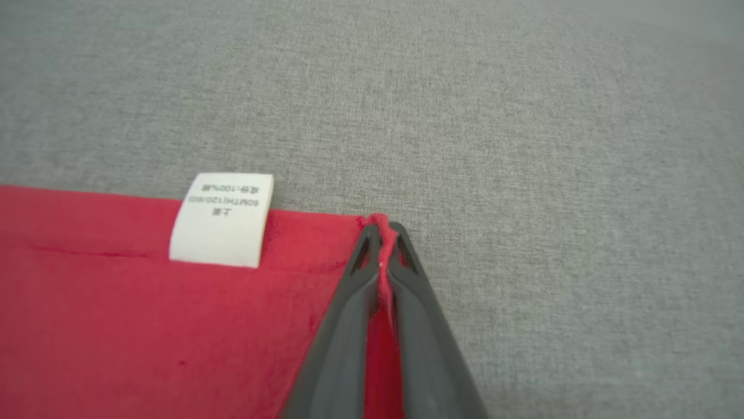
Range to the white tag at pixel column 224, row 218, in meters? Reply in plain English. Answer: 0.091 m from the camera.
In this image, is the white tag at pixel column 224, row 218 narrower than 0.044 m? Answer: yes
